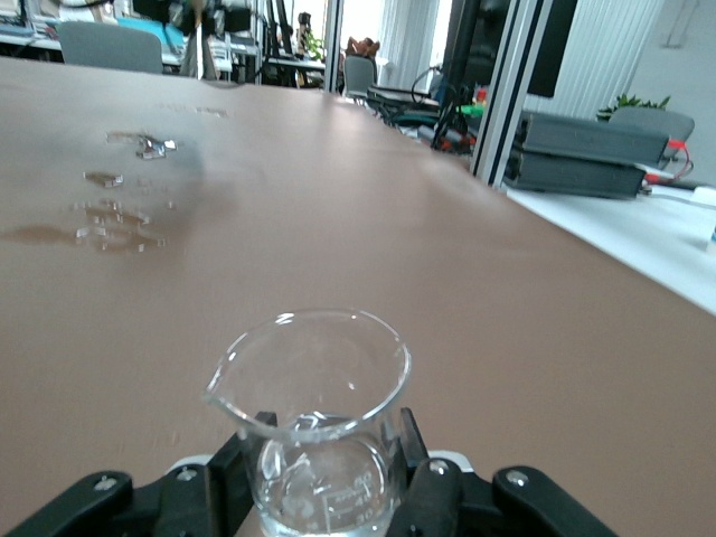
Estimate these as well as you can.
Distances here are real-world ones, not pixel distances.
The distance from the spot at (537,119) to the spot at (254,412) is 70.3 cm.
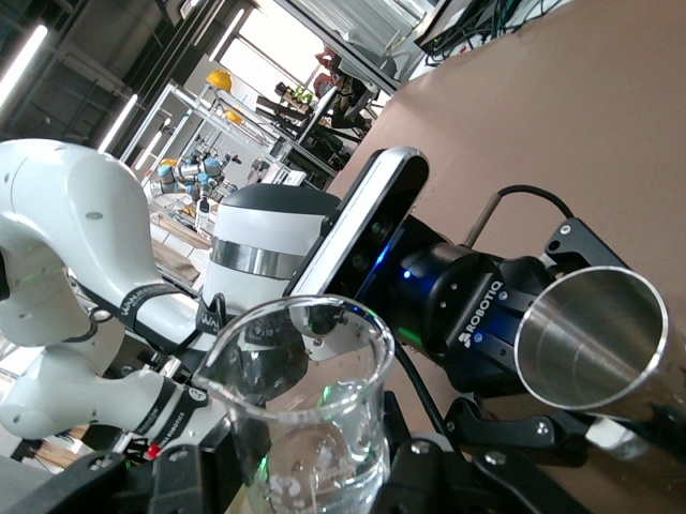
The distance from the spot at (333,237) to the spot at (458,183) is 50.0 cm.
